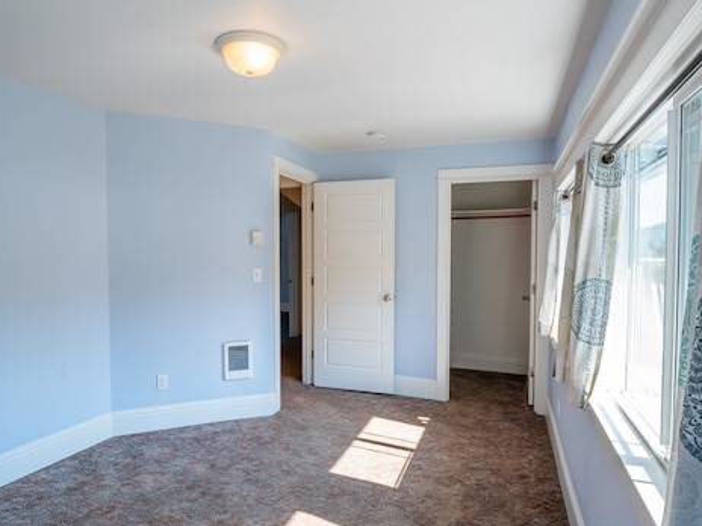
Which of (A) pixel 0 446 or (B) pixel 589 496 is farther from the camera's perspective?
(A) pixel 0 446

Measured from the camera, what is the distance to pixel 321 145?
4.57 m

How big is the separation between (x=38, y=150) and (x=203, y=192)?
3.71 feet

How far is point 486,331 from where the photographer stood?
5703 mm

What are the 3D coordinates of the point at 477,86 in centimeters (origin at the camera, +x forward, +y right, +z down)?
(300, 75, -105)

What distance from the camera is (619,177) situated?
6.49 ft

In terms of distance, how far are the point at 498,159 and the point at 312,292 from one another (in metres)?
2.09

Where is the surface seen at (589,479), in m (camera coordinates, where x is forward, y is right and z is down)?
(2.15, 1.02, 0.94)

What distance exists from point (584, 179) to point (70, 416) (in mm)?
3350

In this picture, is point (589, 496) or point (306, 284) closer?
point (589, 496)

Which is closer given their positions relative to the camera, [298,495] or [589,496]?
[589,496]

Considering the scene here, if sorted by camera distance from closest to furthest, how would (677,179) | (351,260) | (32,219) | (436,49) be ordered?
(677,179)
(436,49)
(32,219)
(351,260)

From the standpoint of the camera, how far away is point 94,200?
340 centimetres

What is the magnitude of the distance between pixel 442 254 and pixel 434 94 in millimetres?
1698

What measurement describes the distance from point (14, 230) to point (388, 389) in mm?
3254

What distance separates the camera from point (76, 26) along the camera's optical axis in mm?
2191

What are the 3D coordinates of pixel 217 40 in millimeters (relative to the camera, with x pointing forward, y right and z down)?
(2328, -636, -1054)

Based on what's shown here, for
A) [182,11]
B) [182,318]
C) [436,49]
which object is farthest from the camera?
[182,318]

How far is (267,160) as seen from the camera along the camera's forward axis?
3997mm

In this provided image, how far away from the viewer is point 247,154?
3914mm

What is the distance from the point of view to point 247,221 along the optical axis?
12.9ft

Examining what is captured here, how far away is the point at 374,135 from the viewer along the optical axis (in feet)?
13.5

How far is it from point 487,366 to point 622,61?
177 inches
